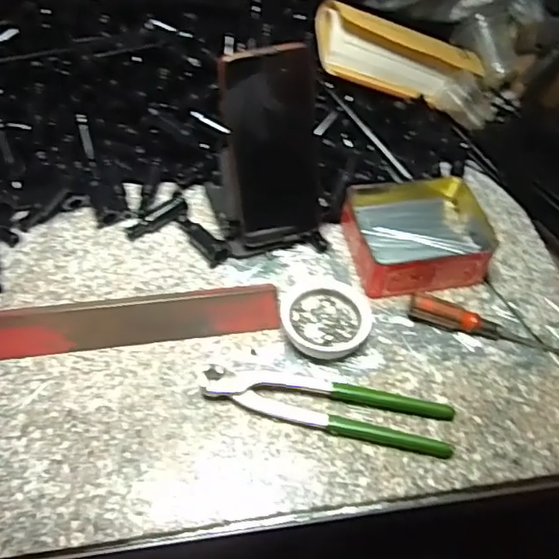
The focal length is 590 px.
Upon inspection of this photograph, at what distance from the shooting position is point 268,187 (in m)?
1.005

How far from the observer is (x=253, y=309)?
510mm

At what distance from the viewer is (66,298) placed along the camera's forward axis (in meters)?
0.527

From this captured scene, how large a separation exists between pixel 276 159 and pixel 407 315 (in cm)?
53.3

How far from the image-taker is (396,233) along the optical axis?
1.921 feet

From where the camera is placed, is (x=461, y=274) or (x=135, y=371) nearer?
(x=135, y=371)

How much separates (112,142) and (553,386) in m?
0.487

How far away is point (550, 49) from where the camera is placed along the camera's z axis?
68.2 cm

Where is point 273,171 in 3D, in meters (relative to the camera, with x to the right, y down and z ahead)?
(-0.009, -0.184, 1.001)

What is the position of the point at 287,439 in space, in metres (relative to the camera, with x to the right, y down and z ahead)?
(0.006, 0.125, 0.456)

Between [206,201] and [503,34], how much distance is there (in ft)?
1.418

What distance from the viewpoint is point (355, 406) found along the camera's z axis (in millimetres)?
480

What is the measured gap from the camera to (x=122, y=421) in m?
0.456

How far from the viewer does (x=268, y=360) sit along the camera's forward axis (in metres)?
0.497

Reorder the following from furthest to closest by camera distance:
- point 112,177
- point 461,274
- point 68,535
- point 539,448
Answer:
point 112,177 > point 461,274 > point 539,448 > point 68,535

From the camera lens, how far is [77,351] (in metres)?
0.489

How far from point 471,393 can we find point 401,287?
11.2 centimetres

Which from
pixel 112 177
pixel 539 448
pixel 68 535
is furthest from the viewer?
pixel 112 177

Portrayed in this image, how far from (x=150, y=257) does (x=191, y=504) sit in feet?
0.789

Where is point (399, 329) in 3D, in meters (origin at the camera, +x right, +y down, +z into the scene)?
(0.107, 0.045, 0.525)

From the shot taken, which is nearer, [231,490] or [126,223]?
[231,490]

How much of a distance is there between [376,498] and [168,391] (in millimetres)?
181

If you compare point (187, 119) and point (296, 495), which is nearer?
point (296, 495)
